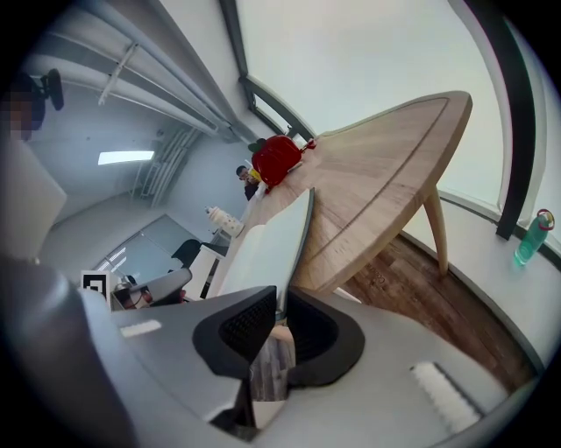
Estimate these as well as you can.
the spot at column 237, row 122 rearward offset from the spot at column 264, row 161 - 179.5 cm.
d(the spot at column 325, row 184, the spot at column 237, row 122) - 307.8 cm.
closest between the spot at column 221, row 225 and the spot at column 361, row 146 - The spot at column 361, row 146.
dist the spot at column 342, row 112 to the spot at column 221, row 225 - 107.6 cm.
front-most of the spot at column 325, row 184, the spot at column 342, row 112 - The spot at column 325, row 184.
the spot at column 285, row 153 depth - 51.9 cm.
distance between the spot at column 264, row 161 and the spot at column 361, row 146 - 39.4 cm.
